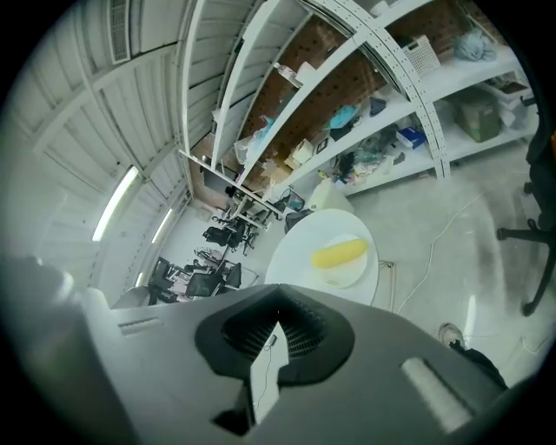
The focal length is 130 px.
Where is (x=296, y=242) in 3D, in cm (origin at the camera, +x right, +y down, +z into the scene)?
(7.1, 8.6, 54.7)

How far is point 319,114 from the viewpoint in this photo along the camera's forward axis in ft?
3.489

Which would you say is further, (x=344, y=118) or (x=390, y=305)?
(x=344, y=118)

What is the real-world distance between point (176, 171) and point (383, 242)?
459.6cm

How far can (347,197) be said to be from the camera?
1246mm

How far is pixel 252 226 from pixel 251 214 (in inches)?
19.14

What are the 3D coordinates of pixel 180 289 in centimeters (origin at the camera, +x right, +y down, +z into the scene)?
(-219.6, 150.3, 229.1)

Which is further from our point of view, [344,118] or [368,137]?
[368,137]

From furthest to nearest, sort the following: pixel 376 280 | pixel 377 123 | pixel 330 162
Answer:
pixel 330 162 > pixel 377 123 > pixel 376 280

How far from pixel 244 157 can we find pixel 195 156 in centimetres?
196.4

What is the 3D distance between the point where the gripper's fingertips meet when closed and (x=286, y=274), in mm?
440

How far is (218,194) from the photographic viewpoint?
3759 millimetres

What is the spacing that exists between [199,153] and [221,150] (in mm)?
1426

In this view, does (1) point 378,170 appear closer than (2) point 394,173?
No

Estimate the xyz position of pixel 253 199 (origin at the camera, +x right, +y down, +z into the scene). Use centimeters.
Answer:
(-53.4, -44.5, 257.1)

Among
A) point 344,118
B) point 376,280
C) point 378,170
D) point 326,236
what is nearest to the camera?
point 376,280

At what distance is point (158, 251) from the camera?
12.253 ft

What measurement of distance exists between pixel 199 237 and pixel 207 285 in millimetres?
3738

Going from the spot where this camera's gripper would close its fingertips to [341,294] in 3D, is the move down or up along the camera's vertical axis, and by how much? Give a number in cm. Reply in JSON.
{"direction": "down", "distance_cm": 12.2}

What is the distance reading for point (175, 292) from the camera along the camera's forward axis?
221.9 cm

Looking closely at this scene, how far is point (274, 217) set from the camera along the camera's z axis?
277.1 cm

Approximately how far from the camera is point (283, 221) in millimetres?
2320

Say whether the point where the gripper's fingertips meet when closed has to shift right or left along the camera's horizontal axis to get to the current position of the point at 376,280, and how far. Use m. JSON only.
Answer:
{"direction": "right", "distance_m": 0.206}

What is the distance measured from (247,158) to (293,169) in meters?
0.483

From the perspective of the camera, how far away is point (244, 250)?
313.2 cm

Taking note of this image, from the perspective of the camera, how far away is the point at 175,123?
1.504 meters

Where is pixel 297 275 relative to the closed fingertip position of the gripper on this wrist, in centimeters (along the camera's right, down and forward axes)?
(7.3, 15.1, 36.4)
